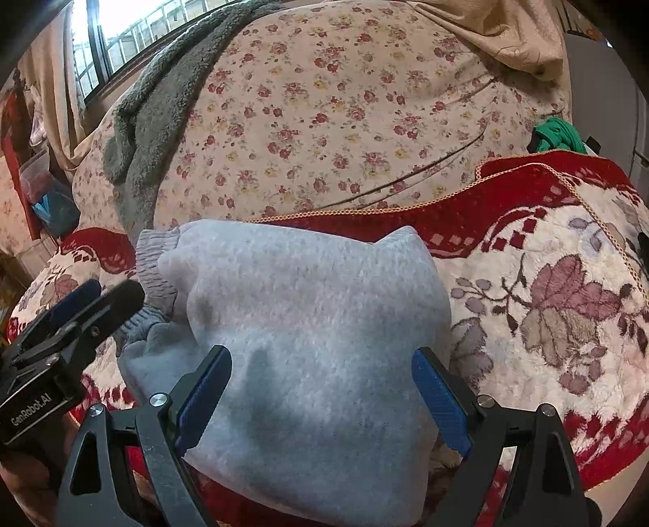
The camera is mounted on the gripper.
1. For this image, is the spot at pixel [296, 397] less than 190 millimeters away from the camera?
yes
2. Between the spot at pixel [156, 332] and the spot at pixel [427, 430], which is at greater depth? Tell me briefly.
The spot at pixel [156, 332], I'd say.
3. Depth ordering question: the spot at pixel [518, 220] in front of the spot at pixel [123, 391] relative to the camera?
no
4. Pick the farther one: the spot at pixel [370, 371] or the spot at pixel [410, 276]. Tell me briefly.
Probably the spot at pixel [410, 276].
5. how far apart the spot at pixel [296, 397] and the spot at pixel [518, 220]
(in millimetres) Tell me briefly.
Straight line: 389 millimeters.
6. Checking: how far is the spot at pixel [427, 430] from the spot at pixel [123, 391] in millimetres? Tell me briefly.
I'd say 373 millimeters.
